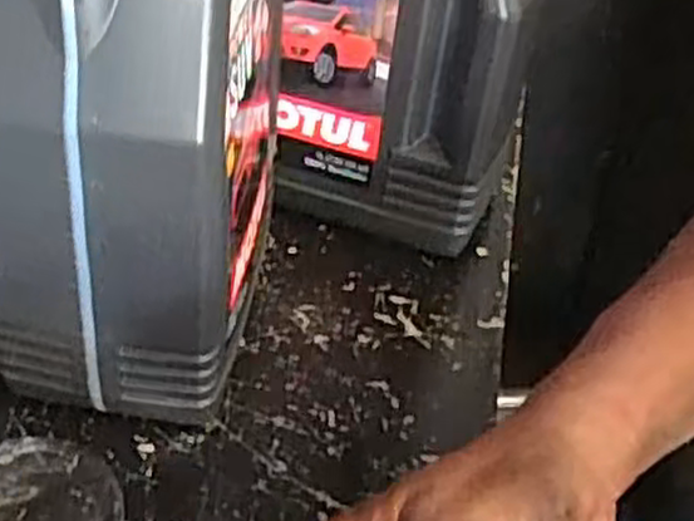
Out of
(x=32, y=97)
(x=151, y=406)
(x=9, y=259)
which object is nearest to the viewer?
(x=32, y=97)

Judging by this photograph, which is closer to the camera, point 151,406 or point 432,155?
point 151,406

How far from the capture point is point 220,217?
0.456 m

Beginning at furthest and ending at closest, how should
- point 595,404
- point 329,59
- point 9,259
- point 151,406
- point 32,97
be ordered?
point 329,59 → point 151,406 → point 9,259 → point 32,97 → point 595,404

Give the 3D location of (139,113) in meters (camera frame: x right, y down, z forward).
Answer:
(-0.092, -0.066, 0.412)

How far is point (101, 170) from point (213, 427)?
0.635ft

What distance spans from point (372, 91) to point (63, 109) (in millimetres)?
266

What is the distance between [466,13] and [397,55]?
0.167 ft

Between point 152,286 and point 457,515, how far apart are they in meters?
0.213

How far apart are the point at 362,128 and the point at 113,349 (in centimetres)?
24.3

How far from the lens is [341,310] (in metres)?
0.647

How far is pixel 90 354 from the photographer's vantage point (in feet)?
1.655

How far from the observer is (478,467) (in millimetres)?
344

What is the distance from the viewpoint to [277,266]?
0.672m

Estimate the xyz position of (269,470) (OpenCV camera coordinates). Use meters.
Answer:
(-0.045, 0.119, 0.539)

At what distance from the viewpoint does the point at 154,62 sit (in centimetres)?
40.5

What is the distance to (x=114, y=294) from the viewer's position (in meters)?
0.479

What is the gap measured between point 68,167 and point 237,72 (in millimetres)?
97

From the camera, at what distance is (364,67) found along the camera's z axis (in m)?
0.623

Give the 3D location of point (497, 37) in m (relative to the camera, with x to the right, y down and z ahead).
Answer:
(0.096, -0.144, 0.616)

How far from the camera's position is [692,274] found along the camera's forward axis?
379mm

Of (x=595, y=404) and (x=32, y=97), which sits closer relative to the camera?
(x=595, y=404)

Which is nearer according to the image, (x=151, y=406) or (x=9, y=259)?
(x=9, y=259)
